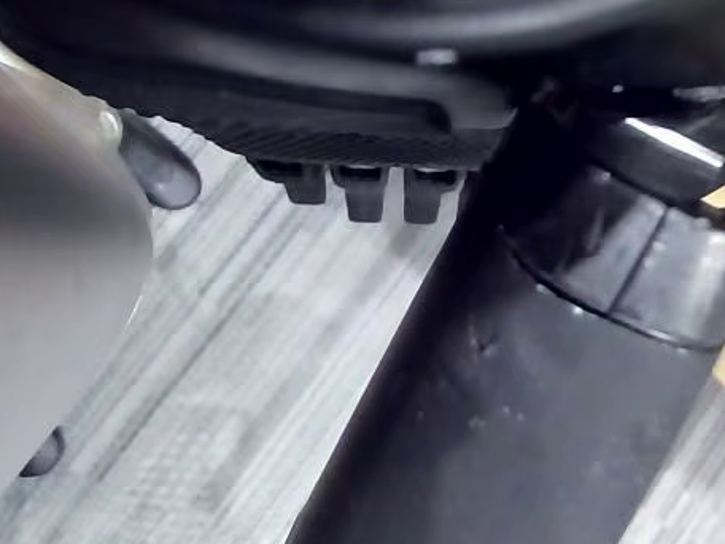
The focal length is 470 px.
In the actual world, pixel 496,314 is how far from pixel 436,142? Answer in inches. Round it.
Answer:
about 1 in
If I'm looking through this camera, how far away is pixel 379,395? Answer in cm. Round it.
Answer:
about 8 cm
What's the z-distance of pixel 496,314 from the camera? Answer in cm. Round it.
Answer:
about 6 cm
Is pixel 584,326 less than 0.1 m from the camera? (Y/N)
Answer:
Y
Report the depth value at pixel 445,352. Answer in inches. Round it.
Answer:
about 3 in
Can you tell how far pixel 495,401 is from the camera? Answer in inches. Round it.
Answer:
about 3 in
